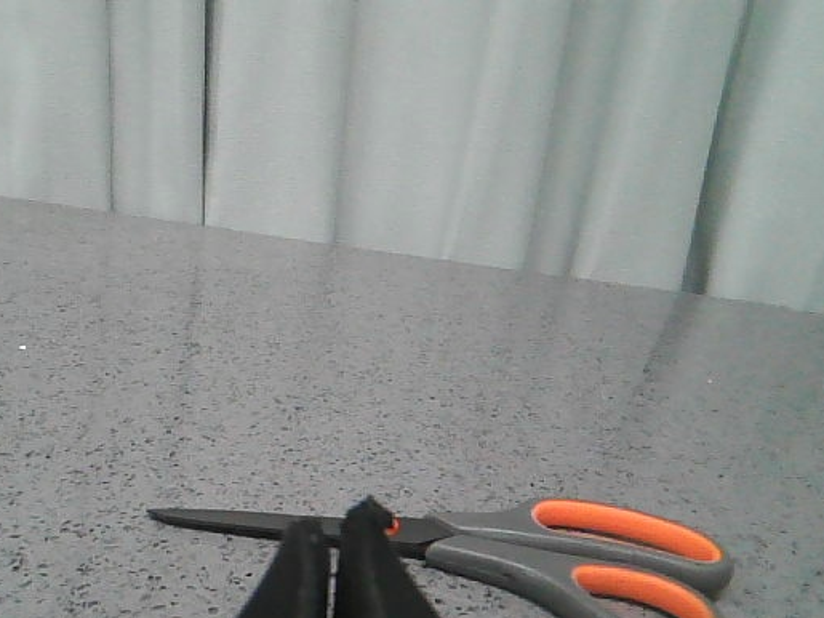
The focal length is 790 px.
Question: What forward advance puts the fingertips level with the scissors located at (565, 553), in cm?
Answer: 13.8 centimeters

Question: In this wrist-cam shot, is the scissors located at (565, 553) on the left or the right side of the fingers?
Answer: Right

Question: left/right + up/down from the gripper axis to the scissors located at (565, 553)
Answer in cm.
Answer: Right: 8.3 centimeters and down: 9.2 centimeters

